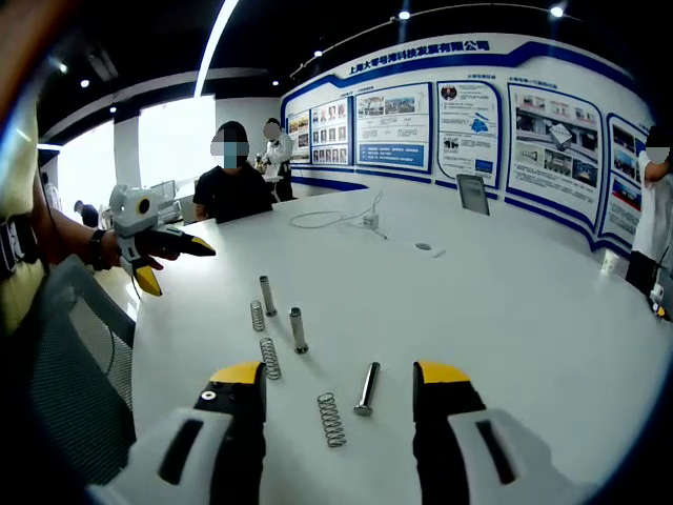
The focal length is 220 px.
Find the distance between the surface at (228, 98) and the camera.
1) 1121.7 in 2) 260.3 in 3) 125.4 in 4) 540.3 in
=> 3) 125.4 in
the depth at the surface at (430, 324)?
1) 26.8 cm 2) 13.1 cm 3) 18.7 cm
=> 1) 26.8 cm
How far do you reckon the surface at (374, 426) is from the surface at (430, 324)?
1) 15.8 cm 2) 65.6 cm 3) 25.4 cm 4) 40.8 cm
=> 1) 15.8 cm
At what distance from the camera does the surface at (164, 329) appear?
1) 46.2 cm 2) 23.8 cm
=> 2) 23.8 cm
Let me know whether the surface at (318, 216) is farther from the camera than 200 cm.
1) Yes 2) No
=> 2) No
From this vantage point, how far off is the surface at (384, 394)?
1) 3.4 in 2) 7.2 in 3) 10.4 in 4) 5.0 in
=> 2) 7.2 in
